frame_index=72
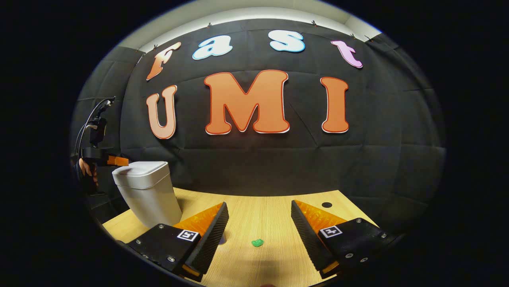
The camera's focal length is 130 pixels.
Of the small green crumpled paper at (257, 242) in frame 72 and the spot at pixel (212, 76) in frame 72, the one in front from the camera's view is the small green crumpled paper at (257, 242) in frame 72.
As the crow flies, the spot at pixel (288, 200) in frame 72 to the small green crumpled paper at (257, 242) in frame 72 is 12.9 in.
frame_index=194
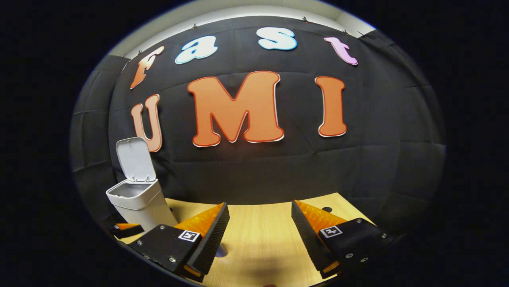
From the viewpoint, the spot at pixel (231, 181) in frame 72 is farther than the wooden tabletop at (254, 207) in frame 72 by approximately 3.4 in.
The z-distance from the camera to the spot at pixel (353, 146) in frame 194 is 19.7 in.
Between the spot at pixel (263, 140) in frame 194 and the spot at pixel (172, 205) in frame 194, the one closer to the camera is the spot at pixel (263, 140) in frame 194.
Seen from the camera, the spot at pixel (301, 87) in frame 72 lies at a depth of 19.1 in.
